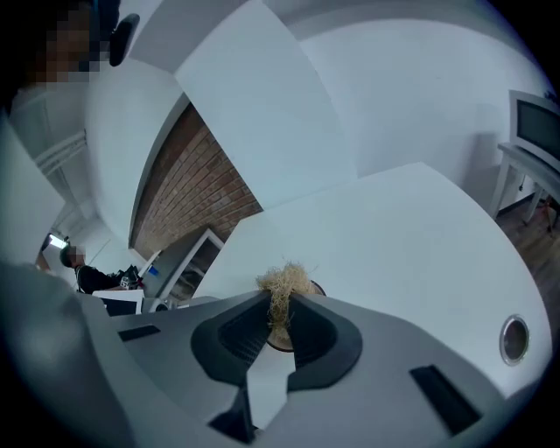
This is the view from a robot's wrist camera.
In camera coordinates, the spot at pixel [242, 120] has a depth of 14 inches.
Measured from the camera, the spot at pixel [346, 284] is 8 inches away.
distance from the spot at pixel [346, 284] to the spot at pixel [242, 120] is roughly 21 inches
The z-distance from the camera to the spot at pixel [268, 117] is 14 inches.
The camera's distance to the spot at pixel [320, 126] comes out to 13 inches.
